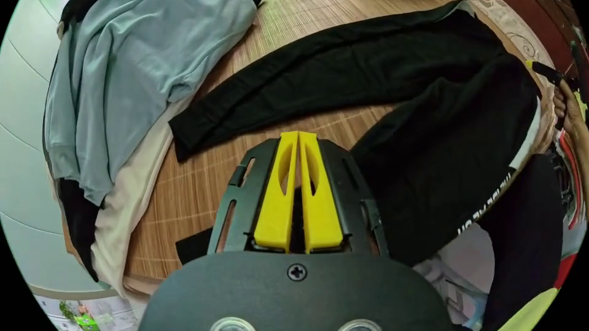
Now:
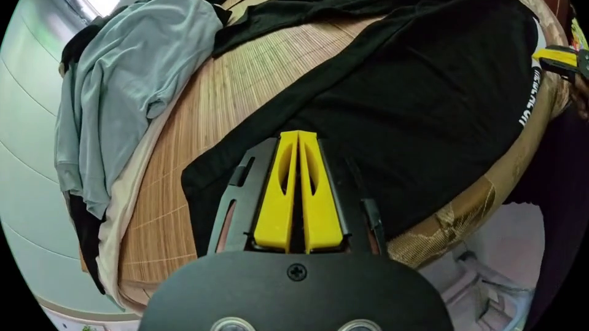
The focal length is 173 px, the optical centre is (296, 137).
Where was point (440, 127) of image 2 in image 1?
[451, 168]
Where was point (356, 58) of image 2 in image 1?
[402, 96]
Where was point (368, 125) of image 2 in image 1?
[408, 159]
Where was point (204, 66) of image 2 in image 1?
[234, 51]
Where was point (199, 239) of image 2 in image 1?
hidden
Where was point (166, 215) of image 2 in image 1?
[203, 214]
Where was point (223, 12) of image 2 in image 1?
out of view
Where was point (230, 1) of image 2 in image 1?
out of view
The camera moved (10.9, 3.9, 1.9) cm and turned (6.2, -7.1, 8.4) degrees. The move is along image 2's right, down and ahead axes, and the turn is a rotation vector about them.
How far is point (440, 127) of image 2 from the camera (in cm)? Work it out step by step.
Same point in image 1: (451, 168)
Lens distortion: too large to triangulate
Estimated depth: about 13.5 cm
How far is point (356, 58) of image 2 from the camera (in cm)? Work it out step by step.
Same point in image 1: (402, 96)
Lens distortion: too large to triangulate
Estimated depth: about 20.9 cm
